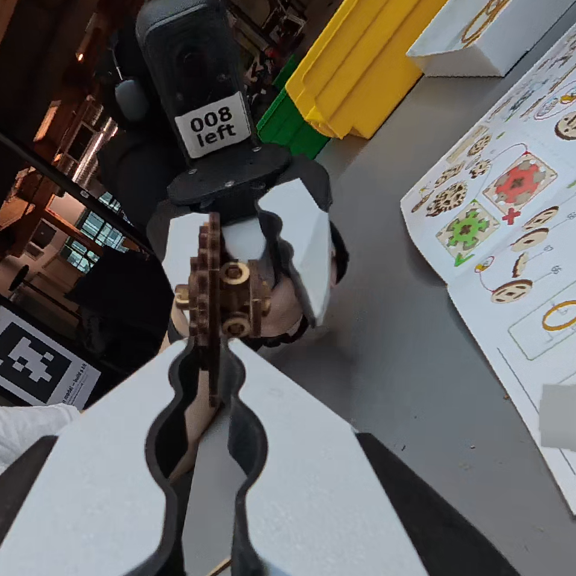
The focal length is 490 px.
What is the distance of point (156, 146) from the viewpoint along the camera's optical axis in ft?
2.57

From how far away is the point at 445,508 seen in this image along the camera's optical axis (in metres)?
0.08

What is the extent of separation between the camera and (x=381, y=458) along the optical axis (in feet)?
0.29

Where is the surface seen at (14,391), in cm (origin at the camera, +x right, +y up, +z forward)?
(-53.2, -20.3, 84.7)

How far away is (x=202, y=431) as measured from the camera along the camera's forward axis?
44.0 centimetres

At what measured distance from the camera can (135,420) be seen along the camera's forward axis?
0.301 feet

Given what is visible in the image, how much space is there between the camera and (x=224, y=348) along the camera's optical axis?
0.12 meters

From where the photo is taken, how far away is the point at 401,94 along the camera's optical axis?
604mm

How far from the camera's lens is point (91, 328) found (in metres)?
2.58

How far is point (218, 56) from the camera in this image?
27.3 cm
